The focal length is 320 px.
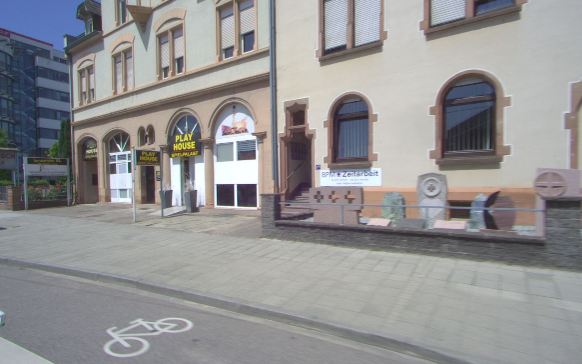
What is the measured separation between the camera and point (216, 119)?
42.5 feet

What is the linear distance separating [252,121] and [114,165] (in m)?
11.0

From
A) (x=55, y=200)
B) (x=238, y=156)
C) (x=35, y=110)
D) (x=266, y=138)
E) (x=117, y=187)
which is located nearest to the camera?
(x=266, y=138)

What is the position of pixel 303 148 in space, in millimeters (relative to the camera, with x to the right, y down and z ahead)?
(457, -1222, 12124)

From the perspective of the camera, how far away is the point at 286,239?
24.2 feet

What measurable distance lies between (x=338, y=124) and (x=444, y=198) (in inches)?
167

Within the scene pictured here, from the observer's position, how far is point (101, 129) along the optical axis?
59.0 feet

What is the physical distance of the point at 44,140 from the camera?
50231 millimetres

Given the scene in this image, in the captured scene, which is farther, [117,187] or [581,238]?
[117,187]

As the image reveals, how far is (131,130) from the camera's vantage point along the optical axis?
16246 mm

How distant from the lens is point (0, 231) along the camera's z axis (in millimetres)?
10073

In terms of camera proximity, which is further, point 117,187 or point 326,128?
point 117,187

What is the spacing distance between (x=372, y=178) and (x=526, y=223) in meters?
3.73

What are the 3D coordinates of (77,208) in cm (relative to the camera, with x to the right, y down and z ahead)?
(-1159, 137, 1700)

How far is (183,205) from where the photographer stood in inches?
568

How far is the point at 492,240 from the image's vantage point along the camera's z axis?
202 inches

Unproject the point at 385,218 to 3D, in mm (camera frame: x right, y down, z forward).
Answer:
(2322, 865, 7839)

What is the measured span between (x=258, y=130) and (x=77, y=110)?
1476cm

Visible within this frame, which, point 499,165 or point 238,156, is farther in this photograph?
point 238,156

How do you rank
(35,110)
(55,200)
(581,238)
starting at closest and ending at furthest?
(581,238) < (55,200) < (35,110)

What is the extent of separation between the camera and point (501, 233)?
5.81 meters

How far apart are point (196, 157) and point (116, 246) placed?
273 inches

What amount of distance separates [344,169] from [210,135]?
615 centimetres
